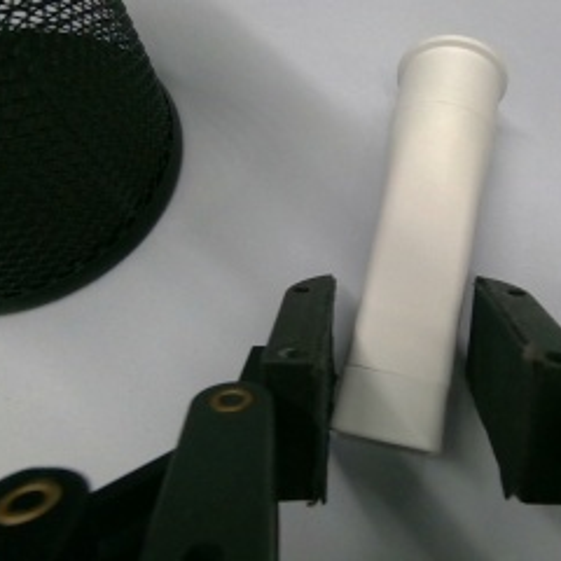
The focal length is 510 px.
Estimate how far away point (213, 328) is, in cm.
11.4
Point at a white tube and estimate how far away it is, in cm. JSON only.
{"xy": [449, 73], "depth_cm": 11.2}
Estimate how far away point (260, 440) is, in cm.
5.8
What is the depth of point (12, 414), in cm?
10.6
